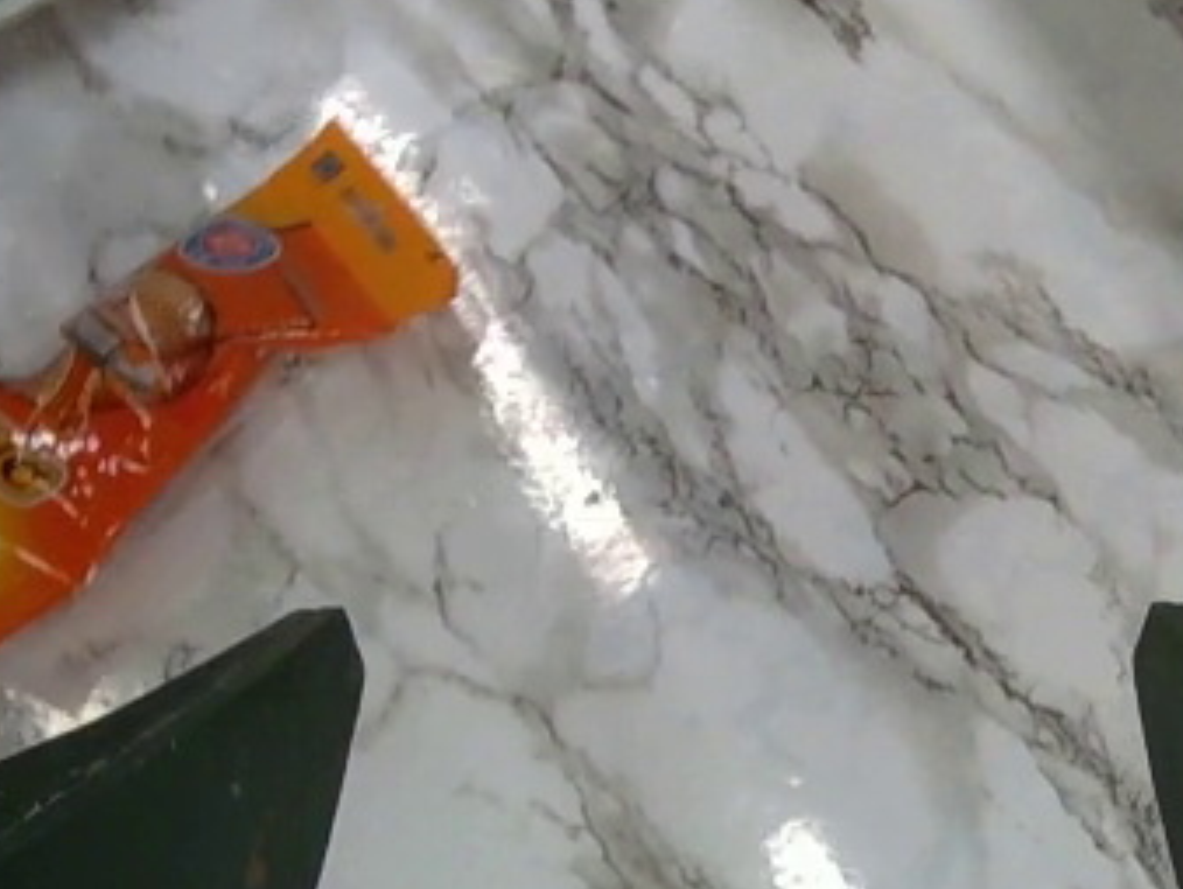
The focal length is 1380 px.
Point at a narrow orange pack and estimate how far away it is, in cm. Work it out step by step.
Location: (5, 505)
Opposite edges: (64, 338), (169, 473)
Size in the image = √((169 - 64)² + (473 - 338)²) = 171 px
True size ≈ 4.2 cm
Distance from the camera = focal length · true size / size in the image = 1380 · 4.2 / 171 = 33.9 cm
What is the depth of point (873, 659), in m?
0.380
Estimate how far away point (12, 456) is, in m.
0.330
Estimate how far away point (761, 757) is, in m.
0.369
